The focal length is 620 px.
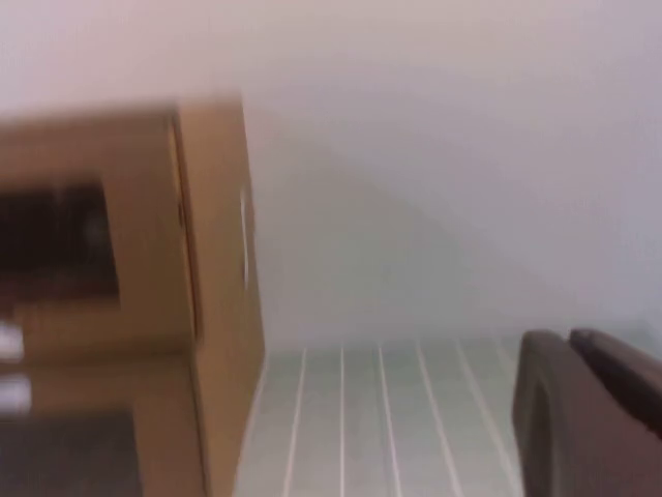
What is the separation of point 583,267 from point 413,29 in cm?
30.9

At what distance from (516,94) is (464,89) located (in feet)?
0.170

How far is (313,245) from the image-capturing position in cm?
68.2

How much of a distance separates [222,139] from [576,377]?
1.568 feet

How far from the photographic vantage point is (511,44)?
0.615 meters

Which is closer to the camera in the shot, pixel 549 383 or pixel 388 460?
pixel 549 383

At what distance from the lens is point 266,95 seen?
2.094ft

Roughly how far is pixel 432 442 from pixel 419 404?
2.58 inches

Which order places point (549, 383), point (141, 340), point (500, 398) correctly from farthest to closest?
1. point (500, 398)
2. point (141, 340)
3. point (549, 383)

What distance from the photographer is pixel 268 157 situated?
65.7 cm

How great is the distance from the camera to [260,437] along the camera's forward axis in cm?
57.2

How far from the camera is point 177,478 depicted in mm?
448

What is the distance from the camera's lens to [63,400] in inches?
17.41

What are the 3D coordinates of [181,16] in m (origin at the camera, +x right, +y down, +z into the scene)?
(-0.139, -0.236, 0.619)

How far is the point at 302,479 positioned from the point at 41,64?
47.9cm

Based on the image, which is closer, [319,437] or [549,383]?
[549,383]

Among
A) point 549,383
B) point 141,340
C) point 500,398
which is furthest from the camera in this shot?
point 500,398

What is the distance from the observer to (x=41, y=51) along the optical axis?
63.5 centimetres

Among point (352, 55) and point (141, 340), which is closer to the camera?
point (141, 340)

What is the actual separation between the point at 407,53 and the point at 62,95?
0.353 meters

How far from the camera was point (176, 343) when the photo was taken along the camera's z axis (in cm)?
41.8

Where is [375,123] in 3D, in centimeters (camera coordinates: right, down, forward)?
(5.5, -13.6, 64.2)

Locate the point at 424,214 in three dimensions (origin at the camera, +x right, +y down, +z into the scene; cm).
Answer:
(10.9, -4.4, 66.7)
